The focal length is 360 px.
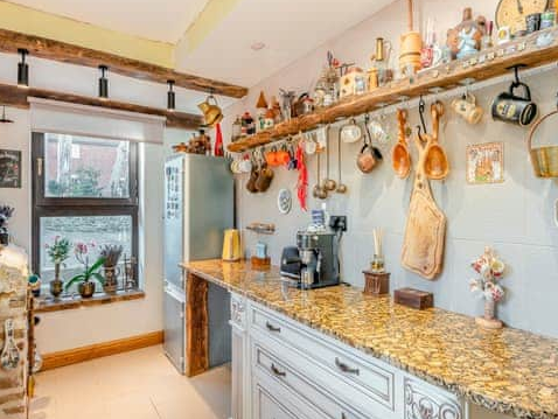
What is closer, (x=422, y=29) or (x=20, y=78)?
(x=422, y=29)

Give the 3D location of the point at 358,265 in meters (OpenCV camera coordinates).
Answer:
(0.44, 0.31, 1.96)

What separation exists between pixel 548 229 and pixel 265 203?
1.86 m

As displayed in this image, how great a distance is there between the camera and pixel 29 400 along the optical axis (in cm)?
244

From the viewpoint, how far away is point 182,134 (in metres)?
3.73

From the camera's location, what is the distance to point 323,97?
1.99 meters

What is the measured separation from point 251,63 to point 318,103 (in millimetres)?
770

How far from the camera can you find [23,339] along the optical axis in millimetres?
1993

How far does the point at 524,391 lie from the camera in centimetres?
86

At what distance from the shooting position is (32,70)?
258 cm

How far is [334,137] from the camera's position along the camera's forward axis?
7.04ft

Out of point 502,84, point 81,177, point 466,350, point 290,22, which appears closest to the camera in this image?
point 466,350

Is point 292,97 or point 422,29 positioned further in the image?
point 292,97

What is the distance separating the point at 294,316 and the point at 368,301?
1.31ft

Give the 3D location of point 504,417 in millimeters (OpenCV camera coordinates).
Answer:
(649, 597, 1021)

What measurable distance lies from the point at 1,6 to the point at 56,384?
2.57m

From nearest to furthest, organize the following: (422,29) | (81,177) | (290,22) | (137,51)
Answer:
(422,29), (290,22), (137,51), (81,177)

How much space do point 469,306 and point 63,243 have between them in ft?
10.5

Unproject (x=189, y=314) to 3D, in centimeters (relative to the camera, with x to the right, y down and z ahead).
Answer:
(-69, 81, 277)

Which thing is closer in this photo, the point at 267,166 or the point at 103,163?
the point at 267,166

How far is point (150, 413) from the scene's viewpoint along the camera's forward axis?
7.63 feet

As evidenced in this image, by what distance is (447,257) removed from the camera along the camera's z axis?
153cm

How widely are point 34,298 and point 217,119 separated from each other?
1.98 m
